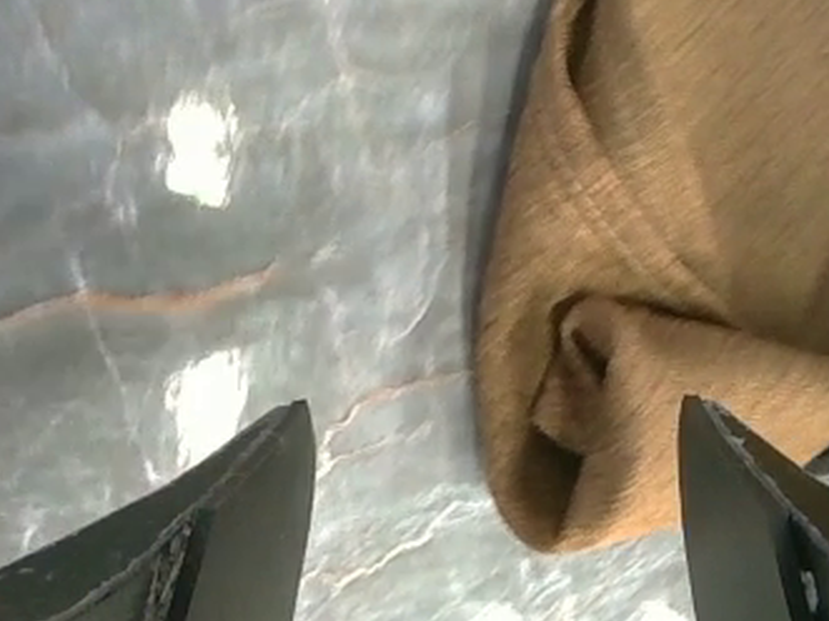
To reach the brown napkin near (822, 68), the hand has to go right.
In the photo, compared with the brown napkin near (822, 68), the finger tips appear lower.
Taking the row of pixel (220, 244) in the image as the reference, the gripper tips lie below it.
